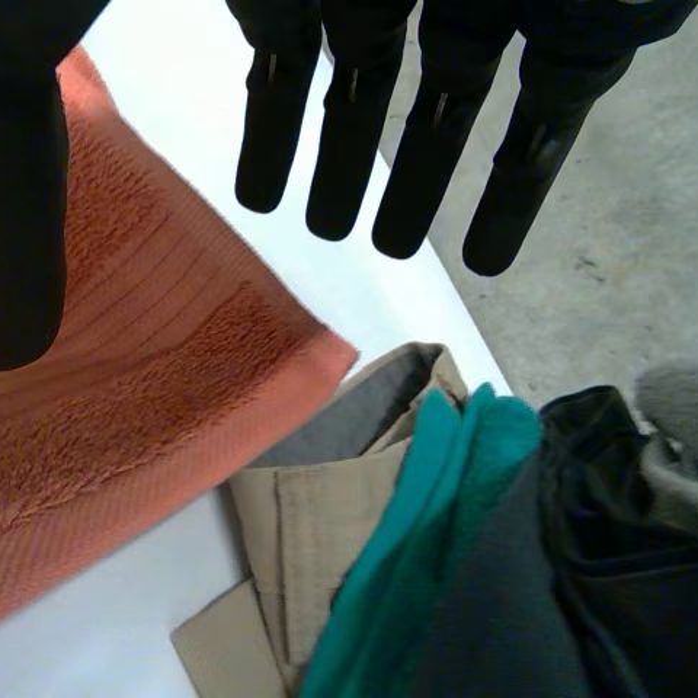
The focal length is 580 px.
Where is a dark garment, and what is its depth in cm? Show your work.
Pixel: (649, 599)
Endpoints: (558, 582), (682, 532)
Apparent size = √((682 - 558)² + (582 - 532)²) = 134 px
Physical size ≈ 3.2 cm
Depth = focal length × physical size / apparent size = 580 × 3.2 / 134 = 13.9 cm
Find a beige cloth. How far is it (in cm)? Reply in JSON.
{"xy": [313, 495], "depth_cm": 17.3}
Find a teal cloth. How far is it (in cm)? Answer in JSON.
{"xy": [466, 458], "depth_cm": 22.3}
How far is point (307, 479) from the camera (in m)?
0.174
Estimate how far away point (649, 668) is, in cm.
11.7
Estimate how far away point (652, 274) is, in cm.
46.3
